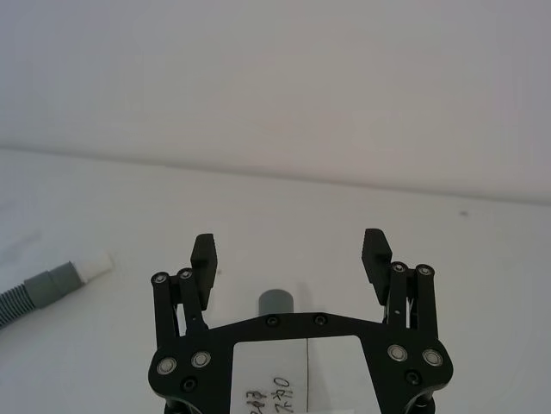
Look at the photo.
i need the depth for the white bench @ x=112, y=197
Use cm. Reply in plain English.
In this image, the depth of the white bench @ x=112, y=197 is roughly 36.6 cm.

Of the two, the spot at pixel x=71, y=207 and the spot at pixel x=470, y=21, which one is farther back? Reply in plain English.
Checking the spot at pixel x=71, y=207 against the spot at pixel x=470, y=21, the farther from the camera turns out to be the spot at pixel x=71, y=207.

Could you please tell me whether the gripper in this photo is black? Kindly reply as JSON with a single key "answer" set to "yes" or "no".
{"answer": "yes"}

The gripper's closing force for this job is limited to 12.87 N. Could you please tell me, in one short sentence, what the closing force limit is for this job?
The closing force limit for this job is 12.87 N.

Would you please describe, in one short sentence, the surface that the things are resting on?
The things are resting on a plain white surface.

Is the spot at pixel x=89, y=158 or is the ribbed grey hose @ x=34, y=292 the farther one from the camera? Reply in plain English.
Between the ribbed grey hose @ x=34, y=292 and the spot at pixel x=89, y=158, the one that lies farther from the camera is the spot at pixel x=89, y=158.

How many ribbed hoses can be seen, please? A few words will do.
One ribbed hose

